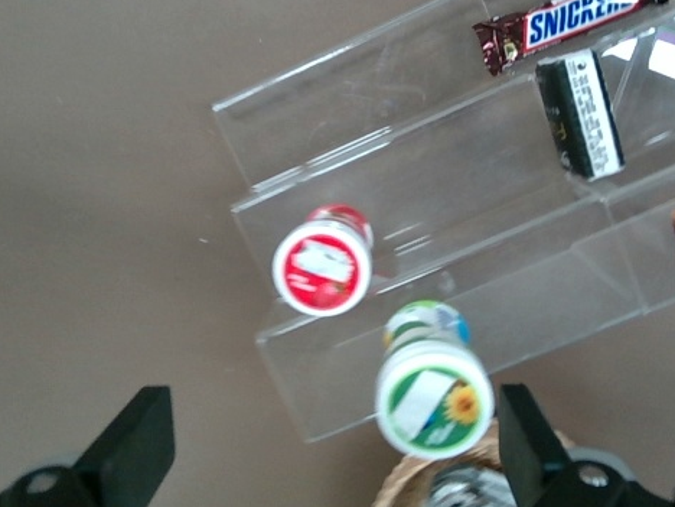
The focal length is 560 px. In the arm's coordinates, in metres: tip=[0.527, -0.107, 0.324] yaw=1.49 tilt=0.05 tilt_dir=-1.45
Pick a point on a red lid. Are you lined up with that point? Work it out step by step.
Red lid: at (322, 262)
Going straight down, the gripper lands at: (371, 250)
Gap right in the image ≈ -0.029 m
Gap up in the image ≈ -0.005 m
Image right, in the arm's axes = (cos(yaw), sin(yaw)) = (cos(1.49), sin(1.49)) = (0.081, 0.997)
Image up, in the arm's axes = (-sin(yaw), cos(yaw)) = (-0.997, 0.081)
Move = gap right × image right + gap up × image up = -0.029 × (0.081, 0.997) + (-0.005) × (-0.997, 0.081) = (0.003, -0.029) m
New position = tip + move = (0.527, -0.107) + (0.003, -0.029) = (0.530, -0.136) m
Distance to move = √(0.003² + (-0.029)²) = 0.029 m
Lined up (within 0.02 m)? 0.029 ≥ 0.02, so no
